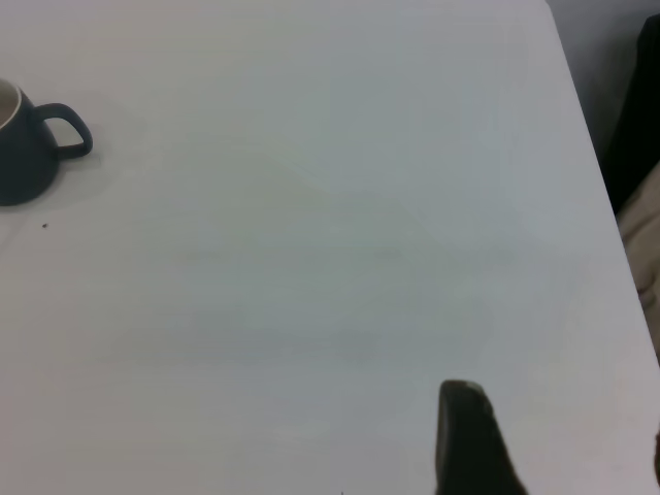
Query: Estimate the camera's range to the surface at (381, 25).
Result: The camera depth at the surface at (381, 25) is 69.7cm.
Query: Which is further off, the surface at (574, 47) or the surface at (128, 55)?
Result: Between the surface at (128, 55) and the surface at (574, 47), the one that lies farther from the camera is the surface at (574, 47).
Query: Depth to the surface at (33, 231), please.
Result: In camera coordinates, the surface at (33, 231) has a depth of 55.7cm.
